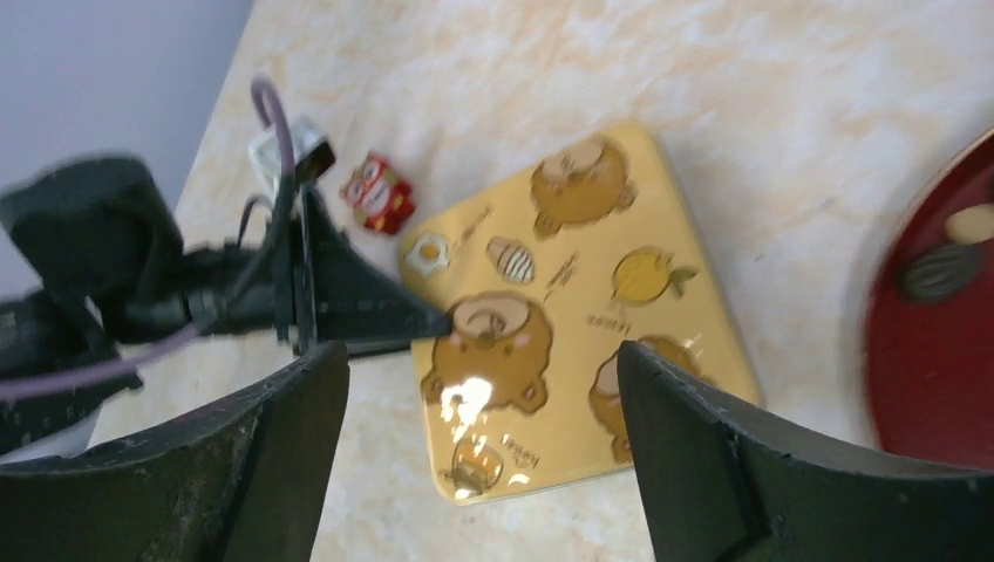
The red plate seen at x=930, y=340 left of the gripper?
No
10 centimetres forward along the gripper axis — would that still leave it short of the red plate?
No
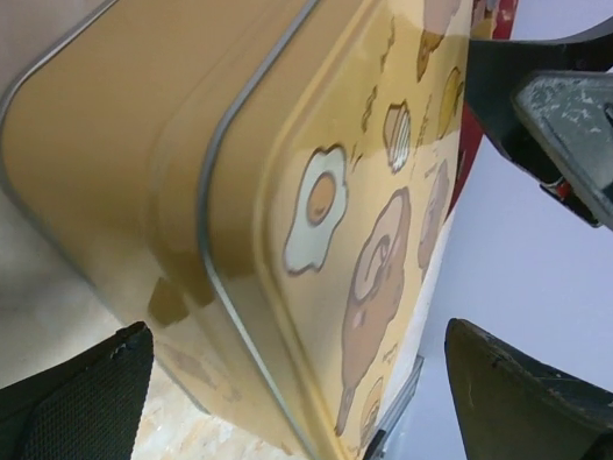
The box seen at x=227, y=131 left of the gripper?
Yes
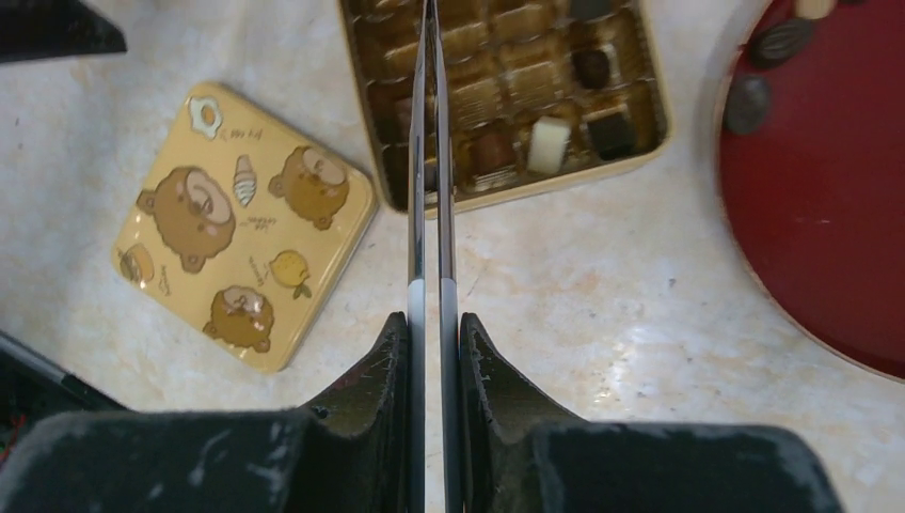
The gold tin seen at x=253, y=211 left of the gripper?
Yes
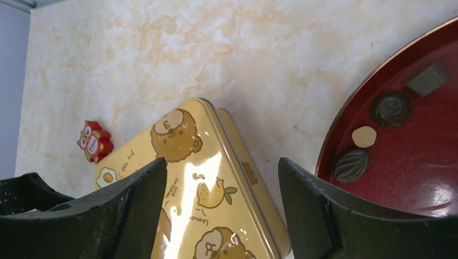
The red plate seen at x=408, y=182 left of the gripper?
No
